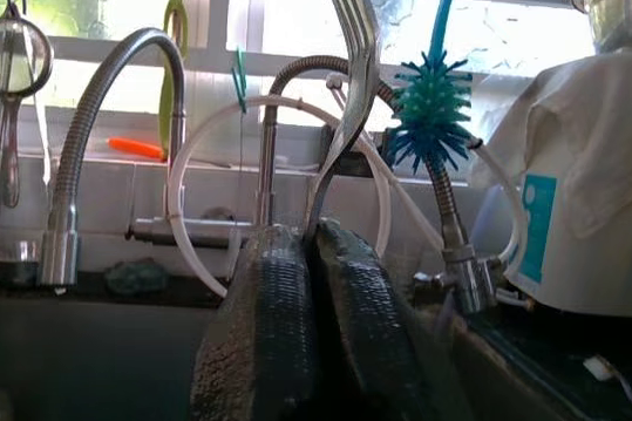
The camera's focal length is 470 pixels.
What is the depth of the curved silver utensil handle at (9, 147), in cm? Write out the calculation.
Real span ≈ 11.8 cm
Opposite edges: (8, 206), (11, 96)
Span in the image = √((11 - 8)² + (206 - 96)²) = 110 px
Depth = focal length × real span / span in the image = 470 × 11.8 / 110 = 50.4 cm
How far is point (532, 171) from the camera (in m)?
0.47
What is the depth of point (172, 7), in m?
0.51
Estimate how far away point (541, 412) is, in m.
0.35
